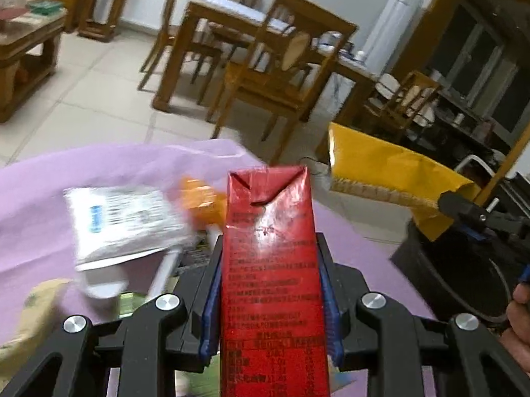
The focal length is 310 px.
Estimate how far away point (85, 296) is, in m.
0.175
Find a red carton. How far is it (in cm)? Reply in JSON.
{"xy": [274, 285], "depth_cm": 9.2}
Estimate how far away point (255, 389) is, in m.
0.075
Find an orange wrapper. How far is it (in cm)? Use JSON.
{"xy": [203, 204], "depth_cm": 27.2}
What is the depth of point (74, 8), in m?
2.307
